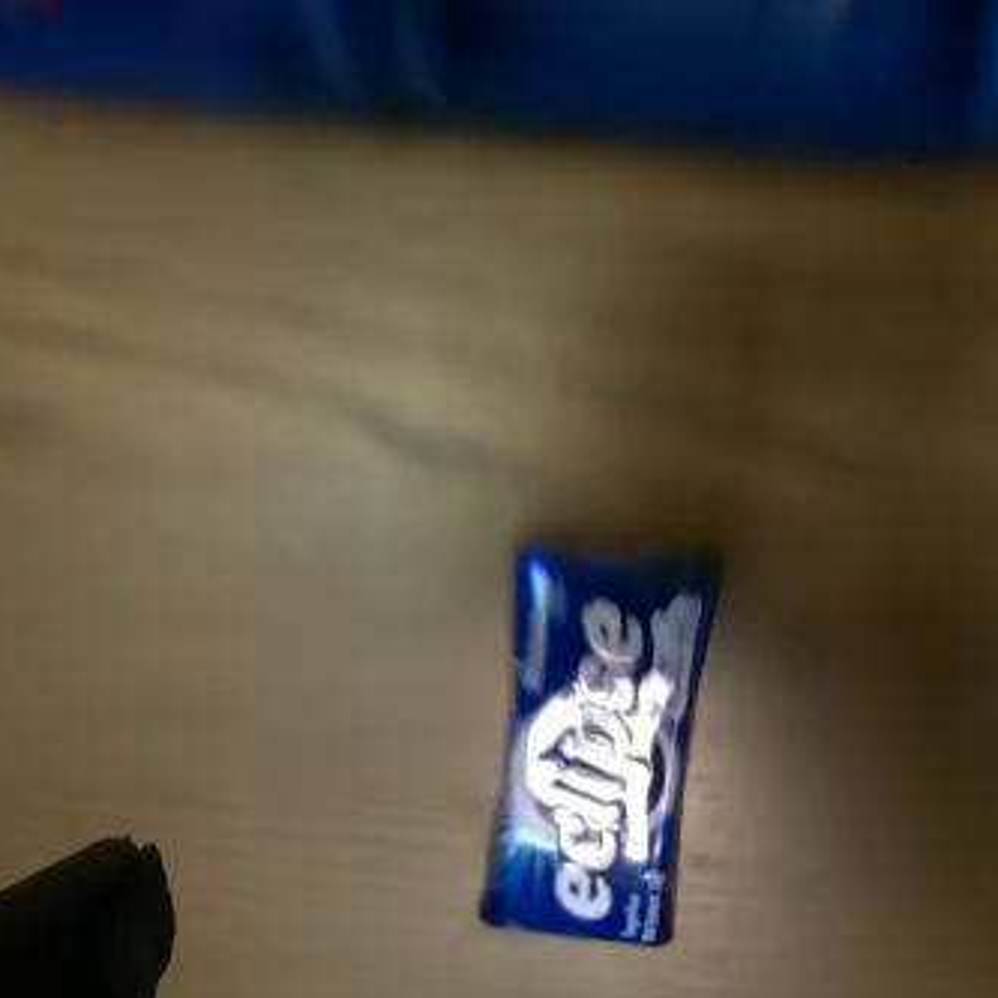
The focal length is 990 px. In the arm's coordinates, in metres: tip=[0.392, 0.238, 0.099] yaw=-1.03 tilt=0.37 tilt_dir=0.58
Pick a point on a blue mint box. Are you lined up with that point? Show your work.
Blue mint box: pixel (615, 612)
Where the gripper would land: (646, 655)
Gap right in the image ≈ -0.006 m
Gap up in the image ≈ 0.008 m
Image right, in the arm's axes = (cos(yaw), sin(yaw)) = (cos(-1.03), sin(-1.03)) = (0.515, -0.857)
Image up, in the arm's axes = (-sin(yaw), cos(yaw)) = (0.857, 0.515)
Move = gap right · image right + gap up · image up = -0.006 · (0.515, -0.857) + 0.008 · (0.857, 0.515) = (0.004, 0.009) m
New position = tip + move = (0.392, 0.238) + (0.004, 0.009) = (0.396, 0.247) m
Distance to move = √(0.004² + 0.009²) = 0.010 m
Lined up (within 0.02 m)? 0.010 < 0.02, so yes
